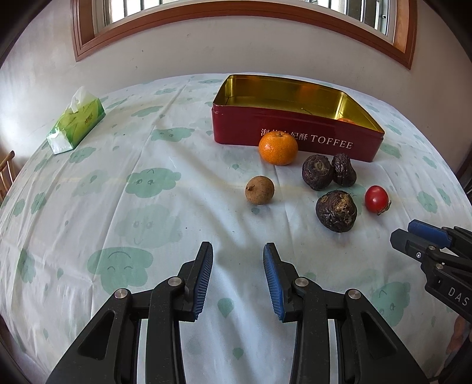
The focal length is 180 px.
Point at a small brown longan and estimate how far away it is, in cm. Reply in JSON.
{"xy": [259, 190], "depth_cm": 14.7}
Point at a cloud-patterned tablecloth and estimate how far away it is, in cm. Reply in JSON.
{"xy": [132, 213], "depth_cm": 15.5}
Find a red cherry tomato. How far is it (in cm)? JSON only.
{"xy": [376, 198], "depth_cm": 14.3}
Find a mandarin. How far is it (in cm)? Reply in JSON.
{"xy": [278, 149], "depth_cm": 17.4}
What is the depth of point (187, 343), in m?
0.090
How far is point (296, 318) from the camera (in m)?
0.064
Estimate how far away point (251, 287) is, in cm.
11.6
